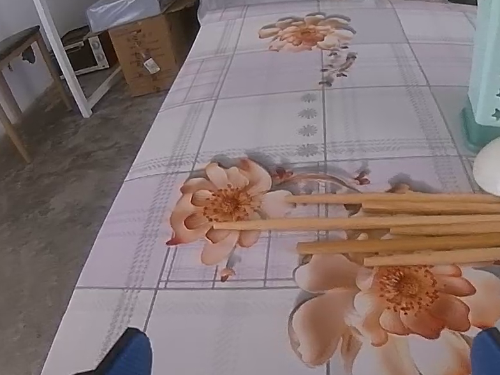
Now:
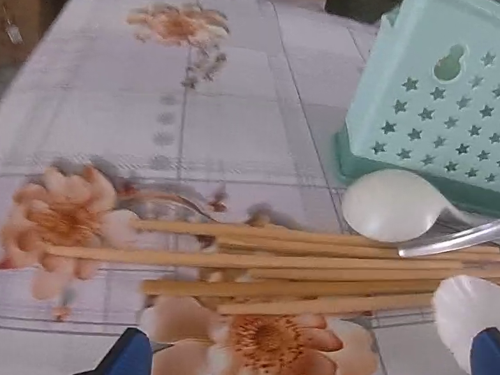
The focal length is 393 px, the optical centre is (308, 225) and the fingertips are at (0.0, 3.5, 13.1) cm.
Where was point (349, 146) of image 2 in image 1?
[474, 117]
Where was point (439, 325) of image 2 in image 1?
out of view
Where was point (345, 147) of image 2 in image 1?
[471, 119]
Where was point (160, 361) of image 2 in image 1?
[310, 308]
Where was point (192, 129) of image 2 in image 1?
[332, 119]
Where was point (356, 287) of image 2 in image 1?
[487, 239]
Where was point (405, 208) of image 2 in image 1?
out of view
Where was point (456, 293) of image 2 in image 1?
out of view
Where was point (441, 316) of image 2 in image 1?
out of view
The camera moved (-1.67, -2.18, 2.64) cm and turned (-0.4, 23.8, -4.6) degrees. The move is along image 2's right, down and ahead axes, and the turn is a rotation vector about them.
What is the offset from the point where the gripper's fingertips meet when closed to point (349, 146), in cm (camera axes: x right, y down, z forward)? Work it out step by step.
In image 1: (474, 117)
Lens distortion: too large to triangulate
Depth by eye: about 25.5 cm
Right of the camera: about 2.8 cm
Down from the camera: about -5.2 cm
From the fingertips = (right, down, depth) - fingertips = (2.8, -5.2, 25.5) - (0.0, 3.5, 13.1) = (2.8, -8.7, 12.4) cm
Between the fingers? no
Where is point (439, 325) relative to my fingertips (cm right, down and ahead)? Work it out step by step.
In image 1: out of view, so can't triangulate
Depth by eye: about 18.6 cm
Right of the camera: about 6.6 cm
Down from the camera: about 5.1 cm
From the fingertips = (right, down, depth) - fingertips = (6.6, 5.1, 18.6) - (0.0, 3.5, 13.1) = (6.6, 1.6, 5.5) cm
Between the fingers? no
